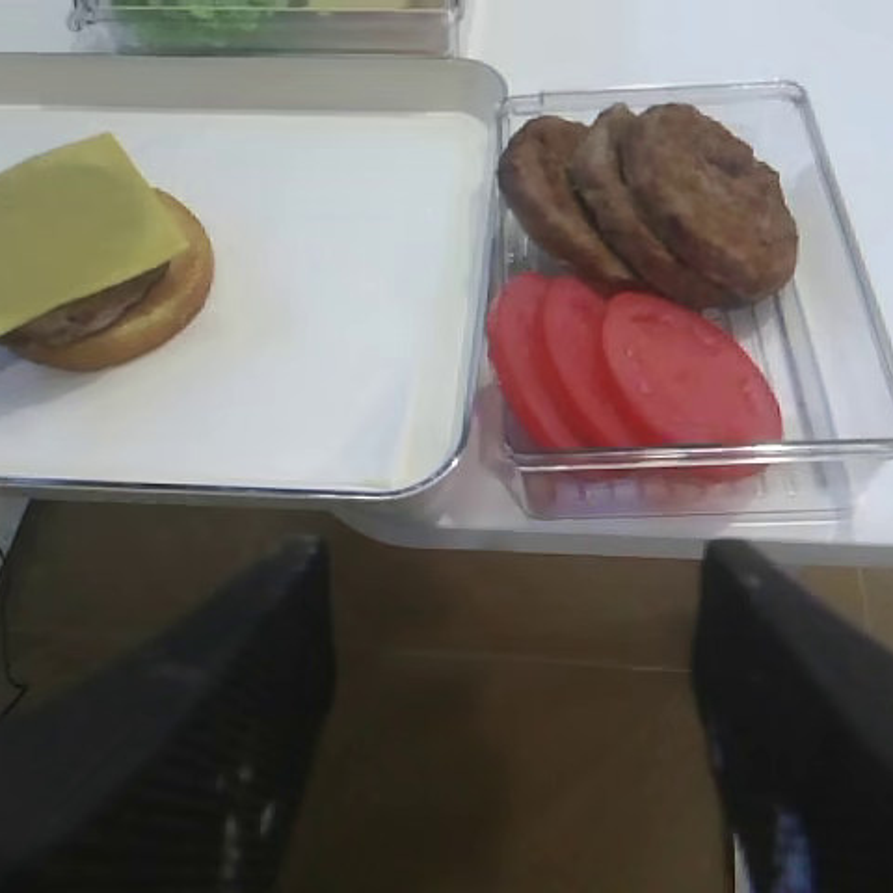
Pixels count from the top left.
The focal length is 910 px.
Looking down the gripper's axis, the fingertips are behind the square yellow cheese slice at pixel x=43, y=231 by 10 inches.
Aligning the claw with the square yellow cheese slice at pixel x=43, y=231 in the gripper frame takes 7 inches left and 0 inches up.
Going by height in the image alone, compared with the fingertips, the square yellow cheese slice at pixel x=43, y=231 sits higher.
